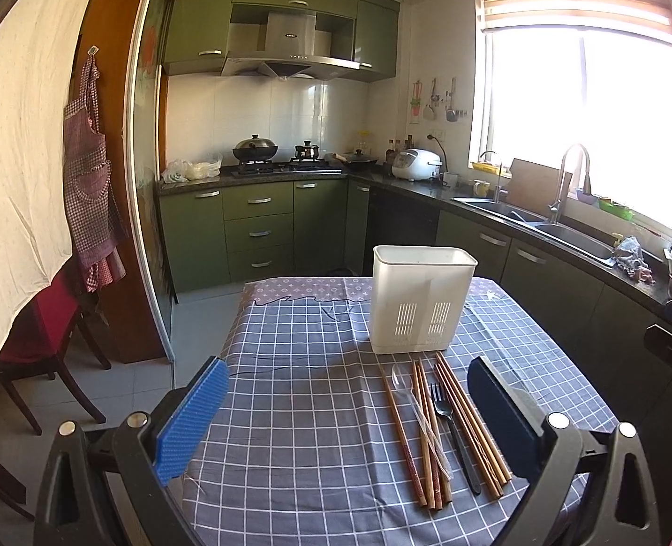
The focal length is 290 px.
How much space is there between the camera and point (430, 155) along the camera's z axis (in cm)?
172.0

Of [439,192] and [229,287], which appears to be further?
[229,287]

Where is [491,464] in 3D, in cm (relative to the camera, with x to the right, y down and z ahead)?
(17.6, 21.9, 24.0)

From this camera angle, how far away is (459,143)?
1657 millimetres

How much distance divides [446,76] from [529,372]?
6.576ft

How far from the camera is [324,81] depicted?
2071 millimetres

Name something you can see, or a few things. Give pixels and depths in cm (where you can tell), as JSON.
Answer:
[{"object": "blue-grey checked cloth", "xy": [303, 423], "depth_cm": 31.3}, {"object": "white plastic utensil holder", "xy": [422, 299], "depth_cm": 38.3}, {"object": "red chair", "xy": [45, 338]}, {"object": "black plastic fork", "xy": [453, 435], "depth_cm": 28.9}, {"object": "clear plastic spoon", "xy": [408, 392]}]

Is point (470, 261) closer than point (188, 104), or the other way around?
point (470, 261)

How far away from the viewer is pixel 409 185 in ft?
5.225

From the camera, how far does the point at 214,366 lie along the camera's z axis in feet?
0.330

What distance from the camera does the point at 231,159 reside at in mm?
2026

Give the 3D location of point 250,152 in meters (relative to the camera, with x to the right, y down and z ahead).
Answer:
(-0.571, -0.801, 1.742)

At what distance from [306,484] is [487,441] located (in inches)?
8.59

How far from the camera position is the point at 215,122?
1845mm

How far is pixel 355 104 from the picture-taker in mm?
2274

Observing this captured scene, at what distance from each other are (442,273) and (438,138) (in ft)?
5.970

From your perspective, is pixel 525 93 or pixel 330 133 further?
pixel 330 133

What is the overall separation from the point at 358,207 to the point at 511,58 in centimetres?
149.1
